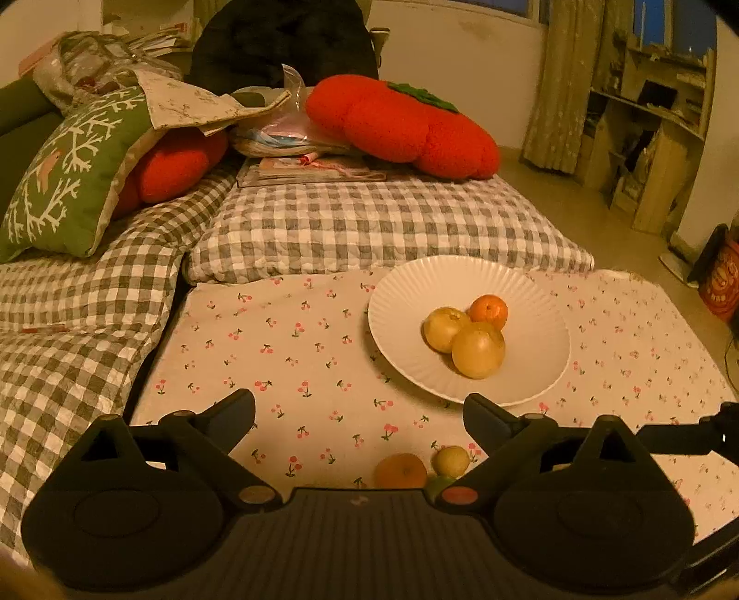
> Is point (399, 37) in excess of 300 centimeters from the lens? Reply YES or NO.
NO.
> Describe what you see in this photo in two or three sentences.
A dark gripper reaches in from the bottom over a table covered with a cloth patterned with small red cherries. Some round fruit sits on a pale ribbed plate and more lies on the cloth near the gripper. Behind the table are seats with checked covers, cushions and bags, with a curtain and a wooden desk further back.
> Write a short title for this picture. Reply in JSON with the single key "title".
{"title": "Gripper at a Living Room Table"}
> Depth to point (471, 135), please.
48.8 centimeters.
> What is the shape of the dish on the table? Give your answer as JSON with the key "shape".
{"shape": "round"}
